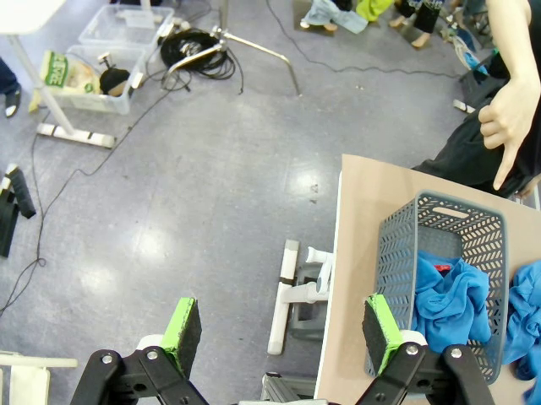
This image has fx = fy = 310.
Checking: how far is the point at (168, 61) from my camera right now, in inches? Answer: 61.5 in
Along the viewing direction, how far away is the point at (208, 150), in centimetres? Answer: 144.6 cm
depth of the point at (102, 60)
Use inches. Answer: 53.5 in
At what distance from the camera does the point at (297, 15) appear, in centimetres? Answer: 187.6 cm
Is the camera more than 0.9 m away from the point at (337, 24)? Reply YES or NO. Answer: YES
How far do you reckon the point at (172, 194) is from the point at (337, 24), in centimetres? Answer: 165.0 cm
